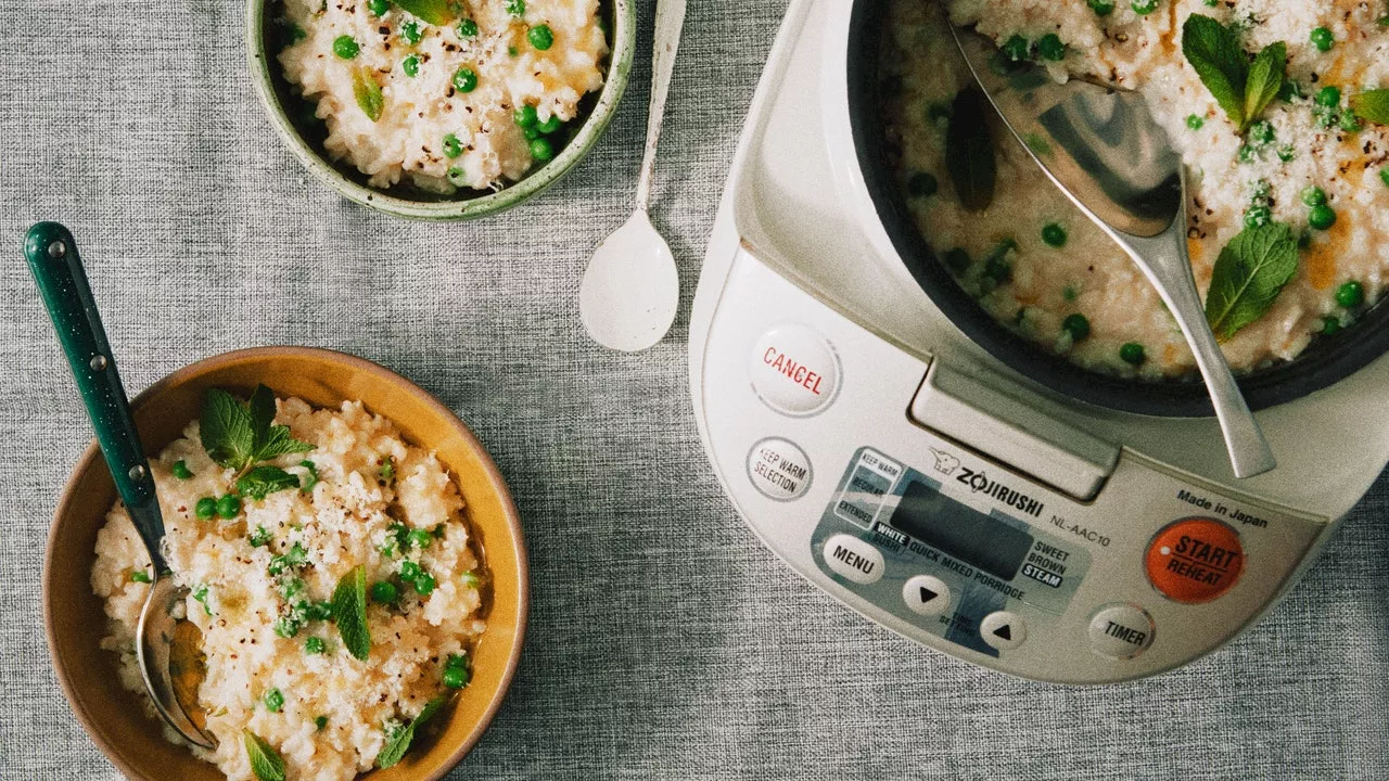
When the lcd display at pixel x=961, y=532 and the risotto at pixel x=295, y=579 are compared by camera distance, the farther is the risotto.
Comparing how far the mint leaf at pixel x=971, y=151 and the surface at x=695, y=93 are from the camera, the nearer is the mint leaf at pixel x=971, y=151.
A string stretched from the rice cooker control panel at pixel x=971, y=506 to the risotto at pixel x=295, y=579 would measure 276 millimetres.
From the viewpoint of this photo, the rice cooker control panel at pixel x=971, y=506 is 494 millimetres away.
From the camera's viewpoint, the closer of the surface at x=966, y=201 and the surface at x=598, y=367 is the surface at x=966, y=201.
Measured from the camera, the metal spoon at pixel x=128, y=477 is 550 millimetres away.
